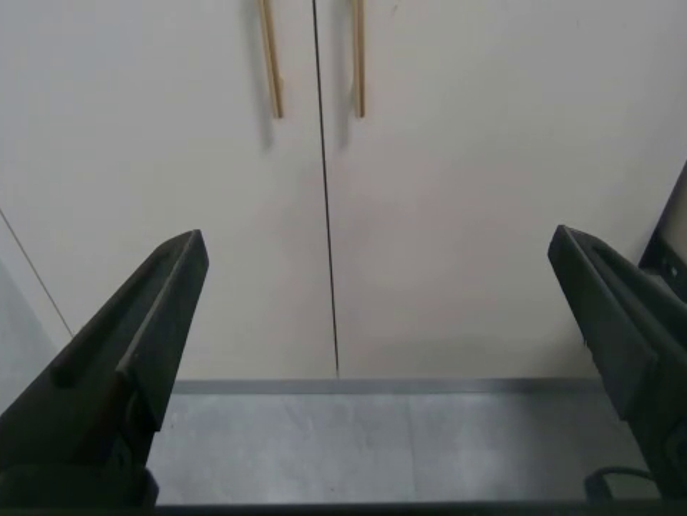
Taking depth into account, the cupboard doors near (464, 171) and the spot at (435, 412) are 48.8 centimeters apart.
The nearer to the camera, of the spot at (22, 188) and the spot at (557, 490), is the spot at (22, 188).
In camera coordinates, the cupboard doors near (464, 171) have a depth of 53.2 centimeters.
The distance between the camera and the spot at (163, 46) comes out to 44.3 centimeters.
